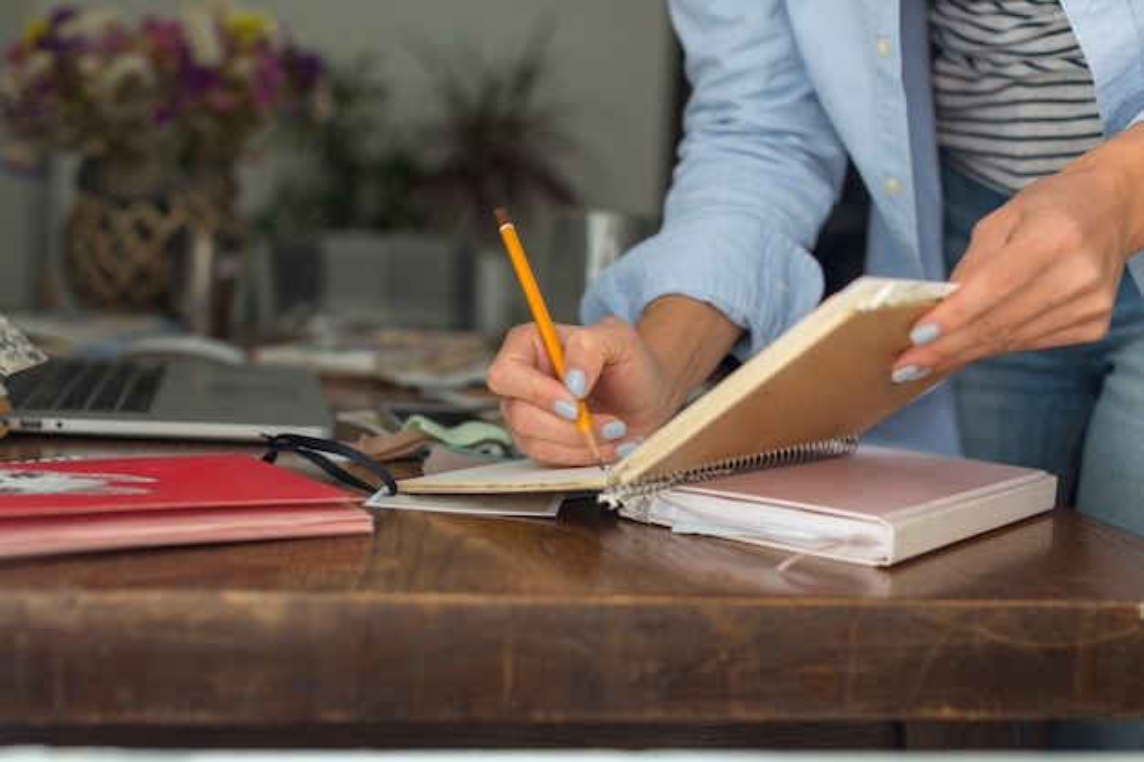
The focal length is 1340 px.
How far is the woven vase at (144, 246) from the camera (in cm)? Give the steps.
Edge pixels: (64, 237), (241, 237)
Physical size: about 29.6 cm
Size in the image = 241 - 64 = 177 px
Depth = focal length * physical size / size in the image = 1340 * 29.6 / 177 = 224.1 cm
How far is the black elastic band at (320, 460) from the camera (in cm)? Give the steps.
Edge pixels: (265, 440), (395, 480)
Physical size: about 8.0 cm
Size in the image = sqrt((395 - 265)^2 + (480 - 440)^2) = 136 px
Depth = focal length * physical size / size in the image = 1340 * 8.0 / 136 = 78.8 cm
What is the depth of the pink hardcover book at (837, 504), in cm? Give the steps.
Edge pixels: (619, 512), (1054, 478)
Physical size: about 22.6 cm
Size in the image = sqrt((1054 - 619)^2 + (512 - 478)^2) = 436 px
Depth = focal length * physical size / size in the image = 1340 * 22.6 / 436 = 69.5 cm
